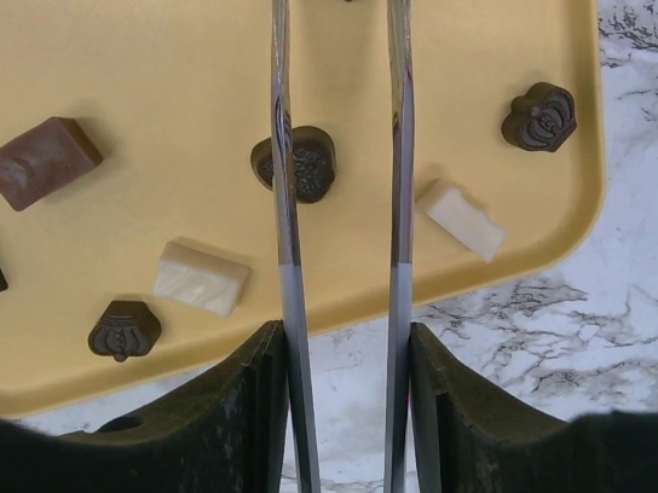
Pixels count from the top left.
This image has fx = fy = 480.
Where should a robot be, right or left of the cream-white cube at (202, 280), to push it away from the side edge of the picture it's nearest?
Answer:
left
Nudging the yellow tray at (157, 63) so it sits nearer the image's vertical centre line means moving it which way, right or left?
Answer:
right
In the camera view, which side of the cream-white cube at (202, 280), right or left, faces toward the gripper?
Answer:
right
